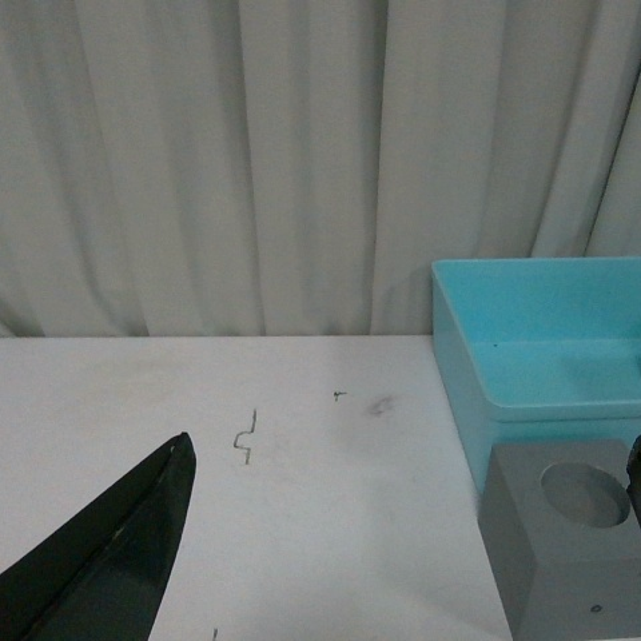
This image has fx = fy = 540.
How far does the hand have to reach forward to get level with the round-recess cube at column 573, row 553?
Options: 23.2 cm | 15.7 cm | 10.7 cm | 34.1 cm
10.7 cm

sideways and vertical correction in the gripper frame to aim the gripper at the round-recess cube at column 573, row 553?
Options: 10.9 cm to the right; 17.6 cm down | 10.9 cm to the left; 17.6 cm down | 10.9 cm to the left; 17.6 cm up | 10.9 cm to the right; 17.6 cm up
10.9 cm to the right; 17.6 cm down

